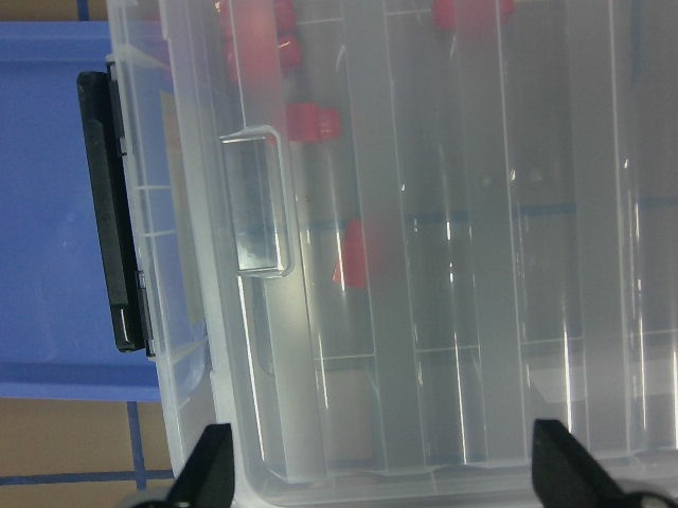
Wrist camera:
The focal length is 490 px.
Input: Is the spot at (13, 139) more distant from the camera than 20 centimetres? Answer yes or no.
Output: Yes
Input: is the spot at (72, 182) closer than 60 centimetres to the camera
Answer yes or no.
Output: Yes
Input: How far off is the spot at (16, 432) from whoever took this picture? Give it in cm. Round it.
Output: 48 centimetres
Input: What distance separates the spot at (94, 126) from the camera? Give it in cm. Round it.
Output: 29 centimetres
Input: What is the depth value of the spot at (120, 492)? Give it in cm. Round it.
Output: 48 centimetres
